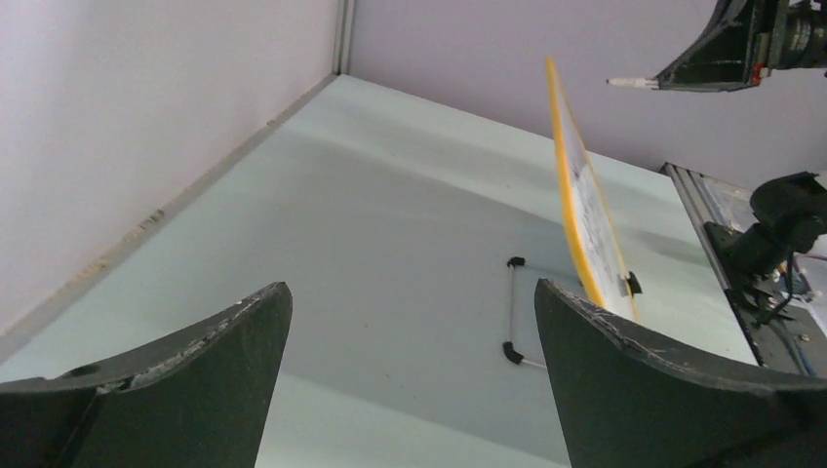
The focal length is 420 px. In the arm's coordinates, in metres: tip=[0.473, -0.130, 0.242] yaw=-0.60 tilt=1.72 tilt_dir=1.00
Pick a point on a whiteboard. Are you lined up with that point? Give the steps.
Whiteboard: pixel (595, 268)
Spot straight below the gripper: below the picture
Offset right in the picture ≈ 0.117 m
Offset up in the picture ≈ 0.073 m
Picture right, in the arm's axes = (cos(yaw), sin(yaw)) = (cos(-0.60), sin(-0.60)) = (0.825, -0.565)
Picture up, in the arm's axes = (-sin(yaw), cos(yaw)) = (0.565, 0.825)
Move = offset right × picture right + offset up × picture up = 0.117 × (0.825, -0.565) + 0.073 × (0.565, 0.825) = (0.138, -0.006) m
New position = tip + move = (0.473, -0.130) + (0.138, -0.006) = (0.611, -0.136) m
Distance to move = √(0.138² + (-0.006)²) = 0.138 m
Lined up (within 0.02 m)? 0.138 ≥ 0.02, so no
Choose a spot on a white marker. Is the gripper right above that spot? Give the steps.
White marker: pixel (647, 83)
Spot straight below the gripper: below the picture
Offset right in the picture ≈ 0.268 m
Offset up in the picture ≈ 0.360 m
Picture right, in the arm's axes = (cos(yaw), sin(yaw)) = (cos(-0.60), sin(-0.60)) = (0.825, -0.565)
Picture up, in the arm's axes = (-sin(yaw), cos(yaw)) = (0.565, 0.825)
Move = offset right × picture right + offset up × picture up = 0.268 × (0.825, -0.565) + 0.360 × (0.565, 0.825) = (0.424, 0.146) m
New position = tip + move = (0.473, -0.130) + (0.424, 0.146) = (0.897, 0.016) m
Distance to move = √(0.424² + 0.146²) = 0.448 m
Lined up (within 0.02 m)? 0.448 ≥ 0.02, so no
